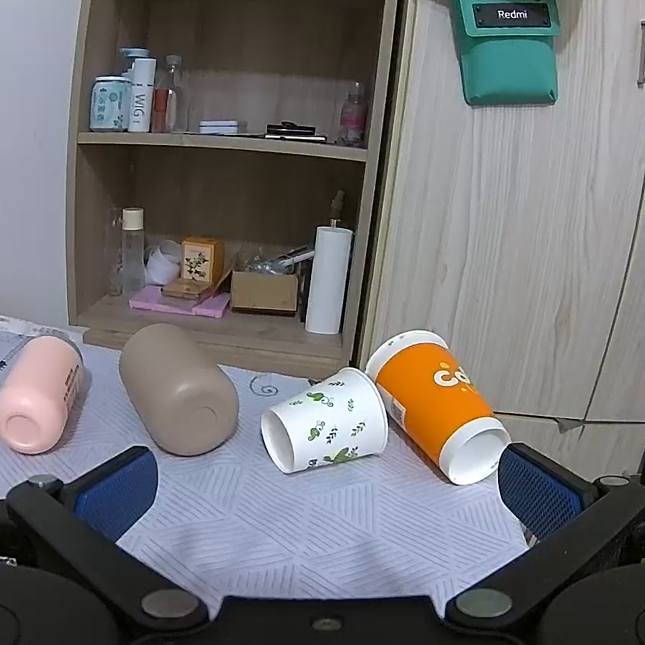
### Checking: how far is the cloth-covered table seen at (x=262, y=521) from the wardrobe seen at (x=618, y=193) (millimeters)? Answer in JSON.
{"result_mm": 657}

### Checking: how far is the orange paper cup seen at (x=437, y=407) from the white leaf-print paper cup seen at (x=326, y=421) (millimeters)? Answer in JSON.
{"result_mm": 93}

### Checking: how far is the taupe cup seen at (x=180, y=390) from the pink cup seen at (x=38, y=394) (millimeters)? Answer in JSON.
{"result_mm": 109}

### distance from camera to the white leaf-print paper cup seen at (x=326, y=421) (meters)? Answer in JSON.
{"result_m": 0.384}

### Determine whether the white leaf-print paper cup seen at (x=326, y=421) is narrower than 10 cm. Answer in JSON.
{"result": true}

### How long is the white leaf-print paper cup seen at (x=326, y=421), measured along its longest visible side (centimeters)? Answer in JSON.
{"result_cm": 9.9}

